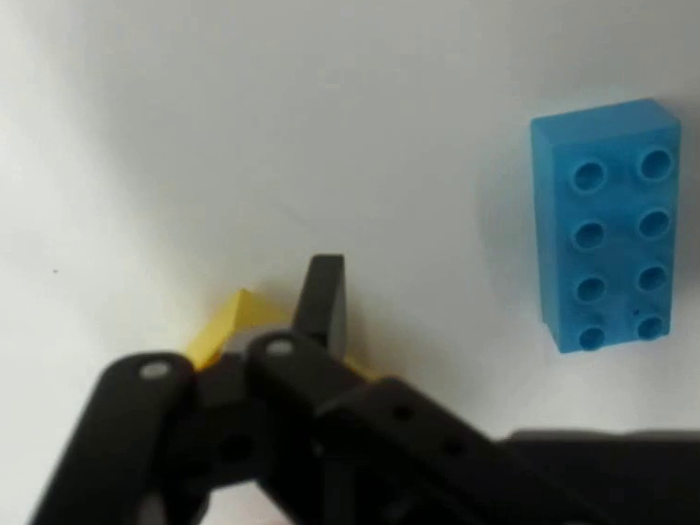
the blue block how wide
My estimate is 4 cm.
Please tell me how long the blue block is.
Roughly 7 cm.
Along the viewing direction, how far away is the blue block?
Estimated at 18 cm.
